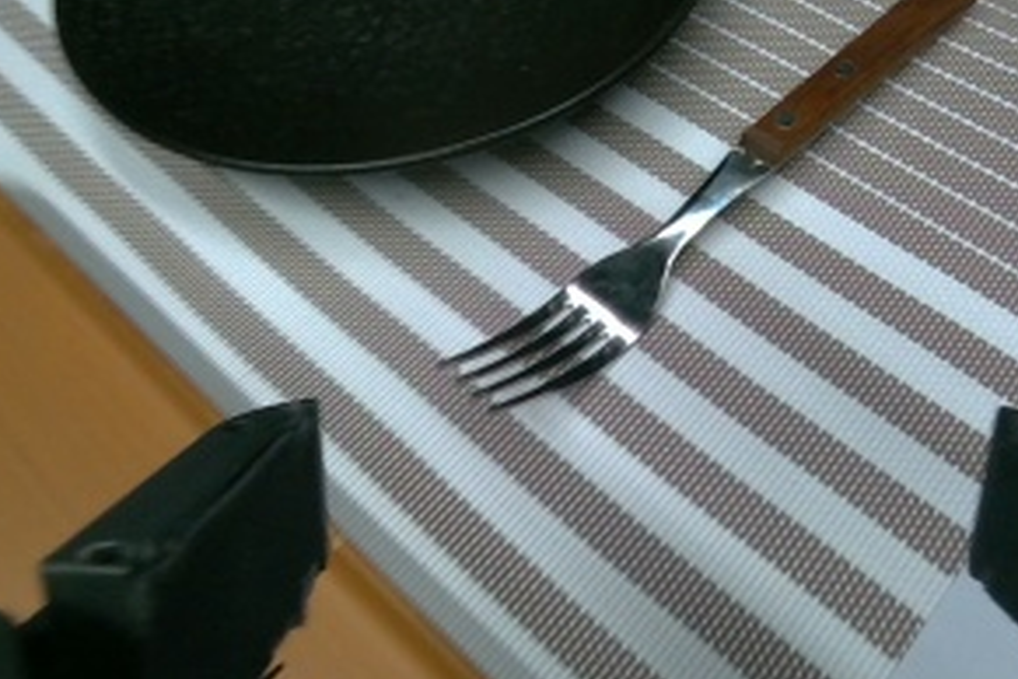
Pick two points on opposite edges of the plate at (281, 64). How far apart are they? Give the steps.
Physical span: about 16.3 cm
Opposite edges: (71, 64), (638, 64)
Span in the image = 638 - 71 = 567 px
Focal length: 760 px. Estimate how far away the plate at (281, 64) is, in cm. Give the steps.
Distance from the camera = focal length * physical span / span in the image = 760 * 16.3 / 567 = 21.8 cm
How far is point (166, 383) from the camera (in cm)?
18.9
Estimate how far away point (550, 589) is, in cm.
16.8
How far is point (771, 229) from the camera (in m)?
0.207
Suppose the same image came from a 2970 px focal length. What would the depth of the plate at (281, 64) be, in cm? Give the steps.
Distance from the camera = focal length * physical span / span in the image = 2970 * 16.3 / 567 = 85.4 cm
